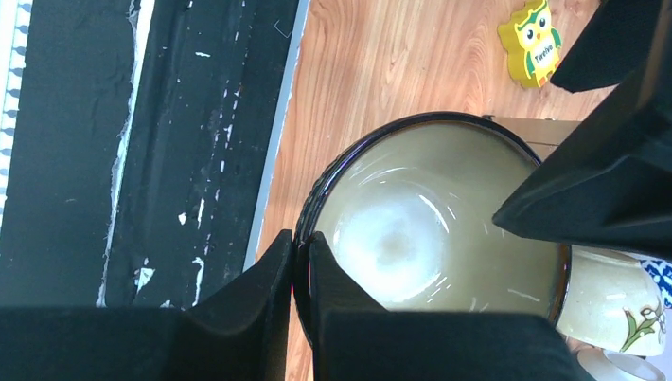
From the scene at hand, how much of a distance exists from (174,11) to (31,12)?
2.80 inches

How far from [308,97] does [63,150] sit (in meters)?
0.156

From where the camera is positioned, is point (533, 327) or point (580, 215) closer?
point (533, 327)

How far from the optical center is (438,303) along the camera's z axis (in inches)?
7.56

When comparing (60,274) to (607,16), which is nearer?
(607,16)

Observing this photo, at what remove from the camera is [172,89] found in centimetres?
24.2

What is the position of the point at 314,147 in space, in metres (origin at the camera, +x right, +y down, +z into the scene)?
(-0.016, -0.032, 0.300)

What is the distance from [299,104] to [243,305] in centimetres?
22.3

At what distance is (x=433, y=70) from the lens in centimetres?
34.2

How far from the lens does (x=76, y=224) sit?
228 millimetres

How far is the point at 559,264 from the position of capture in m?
0.166

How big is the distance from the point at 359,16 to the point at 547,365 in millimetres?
299

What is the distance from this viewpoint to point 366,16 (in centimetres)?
29.9

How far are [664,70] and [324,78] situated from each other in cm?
23.6

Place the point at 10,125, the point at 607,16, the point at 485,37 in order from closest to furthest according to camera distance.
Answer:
1. the point at 607,16
2. the point at 10,125
3. the point at 485,37

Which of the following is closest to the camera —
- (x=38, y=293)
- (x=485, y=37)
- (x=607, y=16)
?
(x=607, y=16)

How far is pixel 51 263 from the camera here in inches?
8.87

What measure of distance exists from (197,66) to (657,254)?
0.237 meters

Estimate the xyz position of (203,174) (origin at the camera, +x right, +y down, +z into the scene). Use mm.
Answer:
(-87, -10, 263)

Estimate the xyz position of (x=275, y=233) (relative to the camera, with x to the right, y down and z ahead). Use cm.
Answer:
(-4.5, 3.1, 29.8)

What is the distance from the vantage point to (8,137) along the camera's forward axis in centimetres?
20.4

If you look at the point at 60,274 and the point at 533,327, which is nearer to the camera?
the point at 533,327

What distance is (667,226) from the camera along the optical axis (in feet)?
0.346
